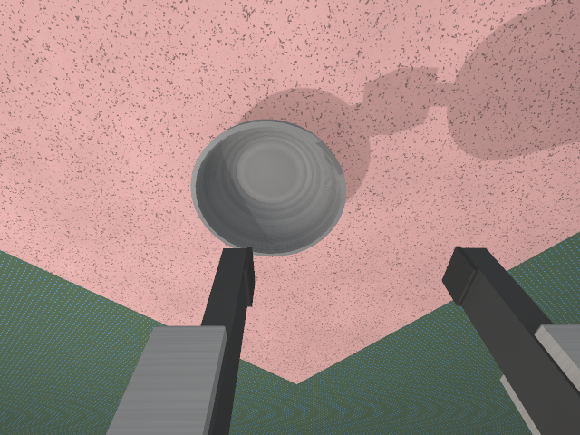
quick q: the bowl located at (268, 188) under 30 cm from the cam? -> Yep.
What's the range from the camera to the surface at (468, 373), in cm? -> 223 cm.
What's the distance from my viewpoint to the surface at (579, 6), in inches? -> Roughly 6 in.
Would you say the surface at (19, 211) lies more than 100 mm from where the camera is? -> Yep.
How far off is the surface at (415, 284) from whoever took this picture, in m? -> The camera is 0.29 m from the surface at (415, 284).
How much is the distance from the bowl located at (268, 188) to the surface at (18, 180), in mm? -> The distance is about 193 mm.
